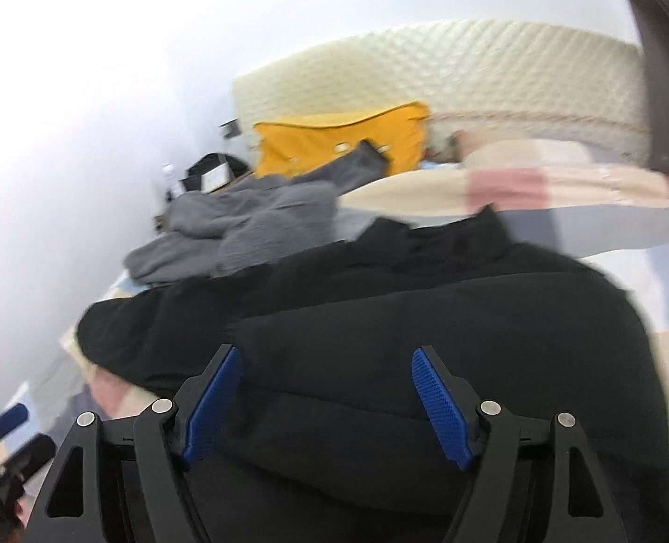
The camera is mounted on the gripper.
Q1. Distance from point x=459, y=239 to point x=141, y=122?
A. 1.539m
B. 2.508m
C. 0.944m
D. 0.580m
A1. A.

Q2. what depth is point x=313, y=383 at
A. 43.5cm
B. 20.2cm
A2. B.

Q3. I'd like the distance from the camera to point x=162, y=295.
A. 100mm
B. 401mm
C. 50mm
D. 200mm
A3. B.

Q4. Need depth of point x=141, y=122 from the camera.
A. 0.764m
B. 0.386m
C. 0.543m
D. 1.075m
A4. D.

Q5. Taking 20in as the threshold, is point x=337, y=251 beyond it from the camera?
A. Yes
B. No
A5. B.

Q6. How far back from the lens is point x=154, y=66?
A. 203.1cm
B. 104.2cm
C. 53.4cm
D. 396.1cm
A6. B.

